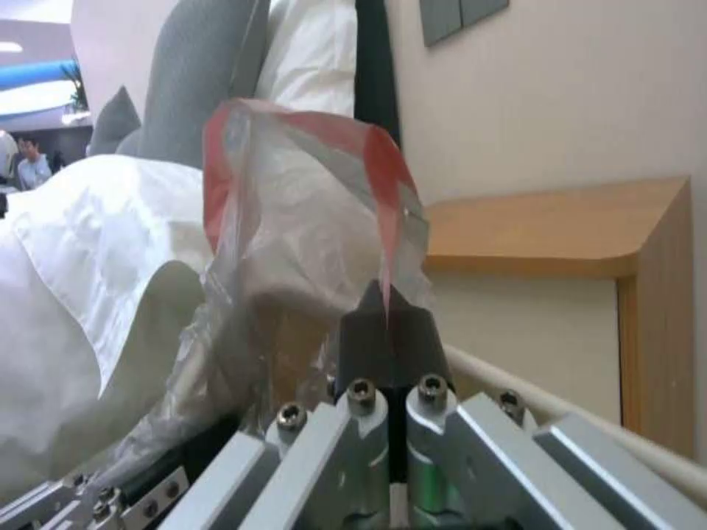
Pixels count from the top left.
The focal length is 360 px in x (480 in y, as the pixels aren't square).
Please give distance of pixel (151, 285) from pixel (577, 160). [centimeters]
62.7cm

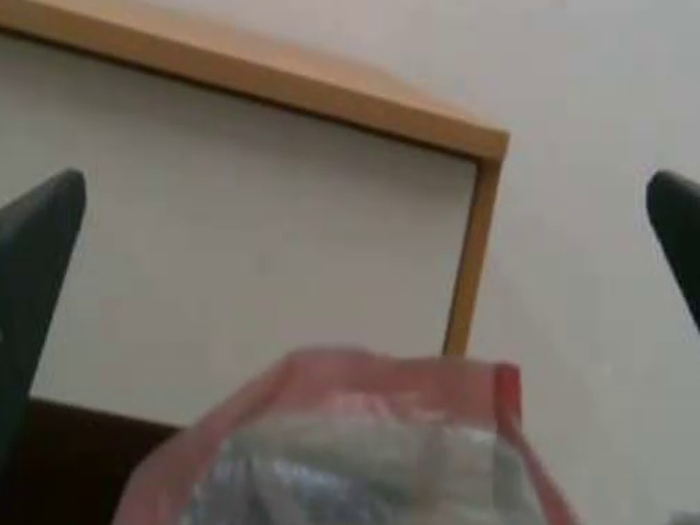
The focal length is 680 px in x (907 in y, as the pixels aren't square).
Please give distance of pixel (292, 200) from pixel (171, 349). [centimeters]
9.3cm

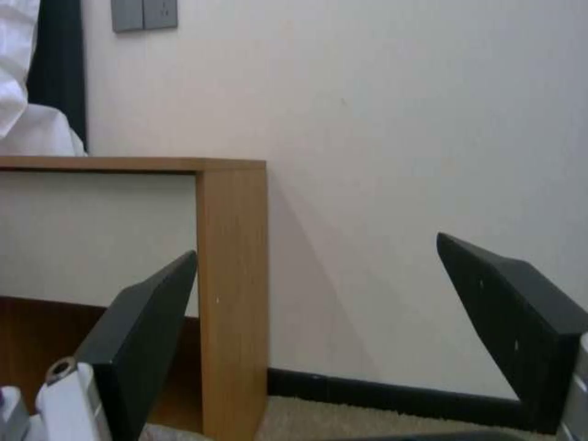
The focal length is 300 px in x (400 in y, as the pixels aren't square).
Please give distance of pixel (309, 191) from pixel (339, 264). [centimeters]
15.2cm

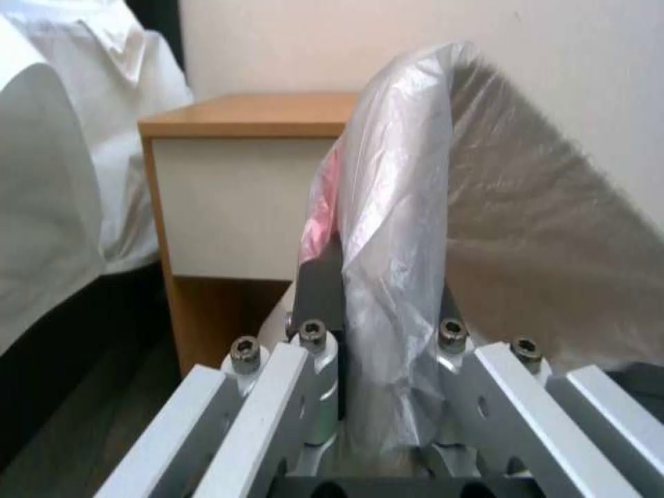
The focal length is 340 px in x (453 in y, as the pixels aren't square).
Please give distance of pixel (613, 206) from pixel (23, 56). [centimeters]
27.7cm

